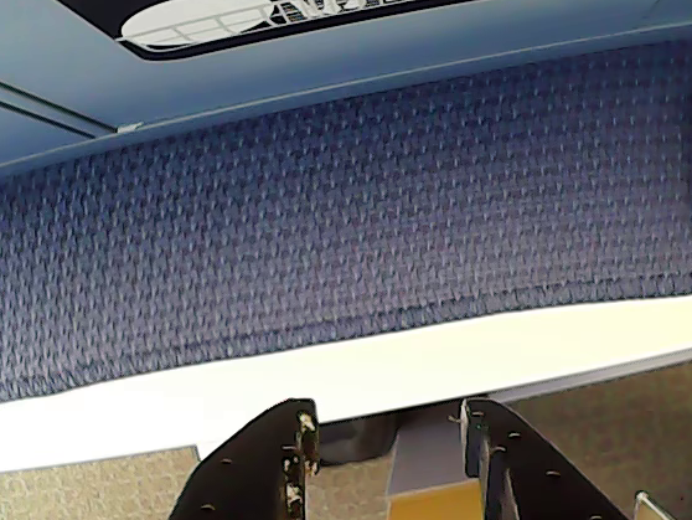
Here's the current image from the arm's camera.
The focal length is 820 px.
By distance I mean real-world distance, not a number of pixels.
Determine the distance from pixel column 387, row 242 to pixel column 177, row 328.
My estimate is 3.0 inches.

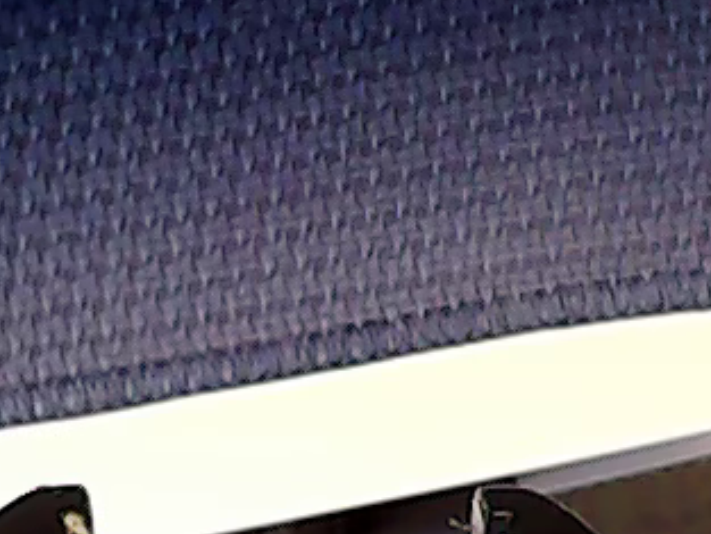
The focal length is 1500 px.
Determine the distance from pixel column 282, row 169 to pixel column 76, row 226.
My estimate is 1.7 inches.

